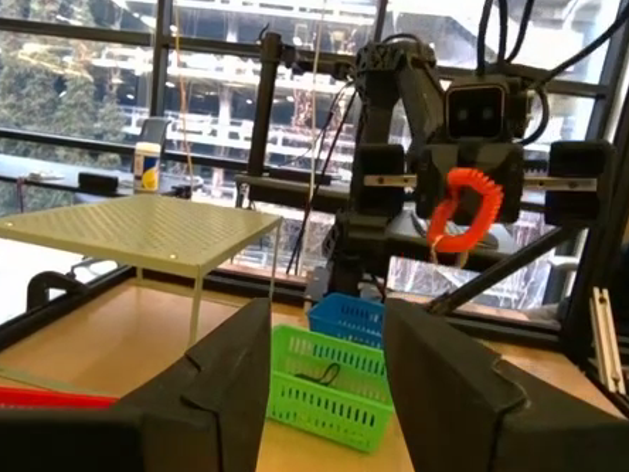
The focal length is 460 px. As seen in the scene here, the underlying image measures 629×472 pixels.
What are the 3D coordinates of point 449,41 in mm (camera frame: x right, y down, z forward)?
(827, -1195, 2885)

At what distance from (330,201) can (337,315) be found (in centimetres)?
53.3

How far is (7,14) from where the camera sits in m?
3.17

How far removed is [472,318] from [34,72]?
3.60m

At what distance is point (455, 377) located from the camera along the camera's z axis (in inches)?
2.80

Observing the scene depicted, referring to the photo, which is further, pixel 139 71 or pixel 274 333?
pixel 139 71

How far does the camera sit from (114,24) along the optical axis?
312.9 centimetres

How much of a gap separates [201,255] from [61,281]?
0.32 m

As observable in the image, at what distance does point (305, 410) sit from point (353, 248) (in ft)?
1.12

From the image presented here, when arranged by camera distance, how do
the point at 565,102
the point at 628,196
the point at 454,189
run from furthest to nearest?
the point at 565,102 → the point at 628,196 → the point at 454,189

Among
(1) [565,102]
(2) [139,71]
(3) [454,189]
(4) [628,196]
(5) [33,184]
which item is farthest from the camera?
(2) [139,71]

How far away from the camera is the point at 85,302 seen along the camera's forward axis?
0.63 metres

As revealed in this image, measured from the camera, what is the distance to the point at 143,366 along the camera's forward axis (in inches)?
19.44

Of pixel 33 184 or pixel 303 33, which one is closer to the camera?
pixel 33 184

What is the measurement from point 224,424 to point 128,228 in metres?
0.45

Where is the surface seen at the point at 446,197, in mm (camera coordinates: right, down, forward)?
(95, -27, 338)

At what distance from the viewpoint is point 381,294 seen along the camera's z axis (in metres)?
0.77

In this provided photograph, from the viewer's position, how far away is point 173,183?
2.37 metres

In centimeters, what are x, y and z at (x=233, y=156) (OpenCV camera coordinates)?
(-56.7, -54.6, 314.0)

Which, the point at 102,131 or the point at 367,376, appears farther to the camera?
the point at 102,131

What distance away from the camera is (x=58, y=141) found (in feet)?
10.65

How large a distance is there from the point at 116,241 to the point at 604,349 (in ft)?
2.11

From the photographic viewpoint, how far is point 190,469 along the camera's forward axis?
0.05 metres
